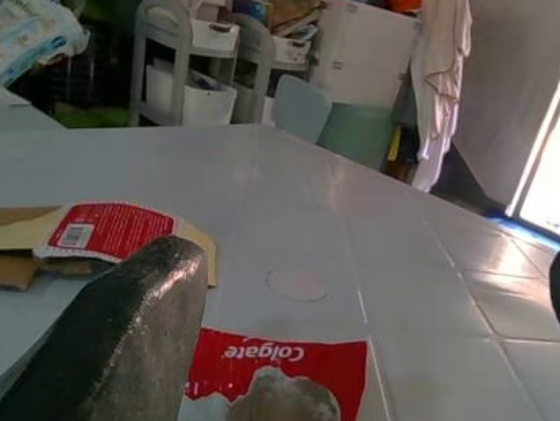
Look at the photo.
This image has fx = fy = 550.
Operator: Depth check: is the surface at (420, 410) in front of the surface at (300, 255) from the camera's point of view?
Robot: Yes
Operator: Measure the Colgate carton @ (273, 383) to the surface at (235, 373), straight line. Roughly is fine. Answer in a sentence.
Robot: The estimated distance from the surface at (235, 373) to the Colgate carton @ (273, 383) is 2 cm.
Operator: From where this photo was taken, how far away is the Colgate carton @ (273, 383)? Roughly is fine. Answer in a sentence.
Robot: The Colgate carton @ (273, 383) sits 27 cm from the camera.
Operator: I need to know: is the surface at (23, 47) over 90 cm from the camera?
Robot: Yes
